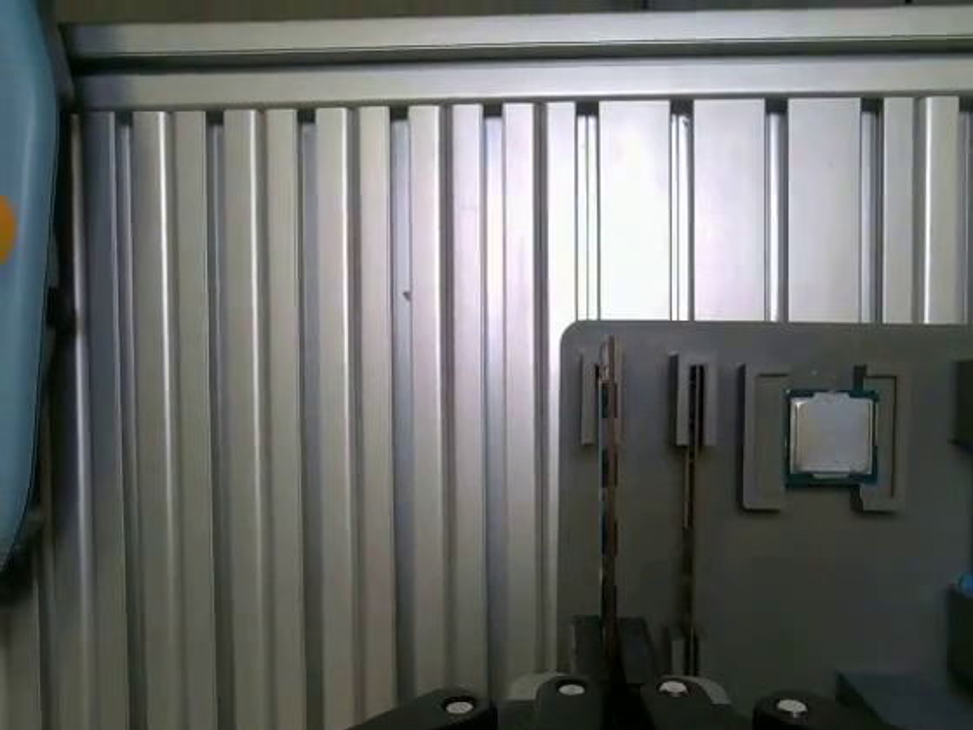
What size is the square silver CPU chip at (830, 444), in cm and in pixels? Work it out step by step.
Real size ≈ 3.6 cm
Edges: (830, 483), (832, 391)
Size in pixels = √((832 - 830)² + (483 - 391)²) = 92 px
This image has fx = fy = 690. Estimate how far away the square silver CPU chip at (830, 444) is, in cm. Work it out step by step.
Depth = focal length · real size / size in pixels = 690 · 3.6 / 92 = 27.0 cm
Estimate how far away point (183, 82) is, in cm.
29.0
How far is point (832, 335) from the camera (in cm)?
27.7
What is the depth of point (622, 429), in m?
0.277
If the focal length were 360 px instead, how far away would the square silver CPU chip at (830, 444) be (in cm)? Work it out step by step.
Depth = focal length · real size / size in pixels = 360 · 3.6 / 92 = 14.1 cm
